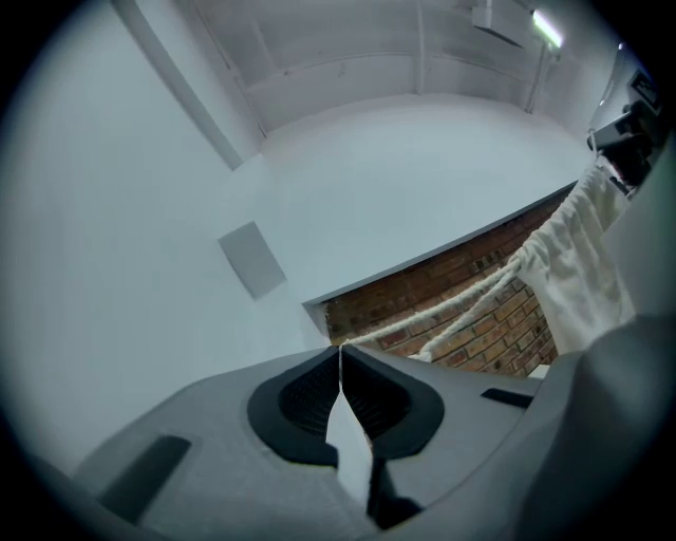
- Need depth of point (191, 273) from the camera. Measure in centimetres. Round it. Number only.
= 32
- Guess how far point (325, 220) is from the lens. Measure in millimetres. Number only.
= 644
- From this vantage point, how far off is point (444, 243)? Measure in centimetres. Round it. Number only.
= 52
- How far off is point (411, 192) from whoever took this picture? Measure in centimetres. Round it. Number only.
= 62
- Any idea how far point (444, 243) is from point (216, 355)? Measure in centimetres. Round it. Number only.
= 77
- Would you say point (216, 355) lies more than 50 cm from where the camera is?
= No
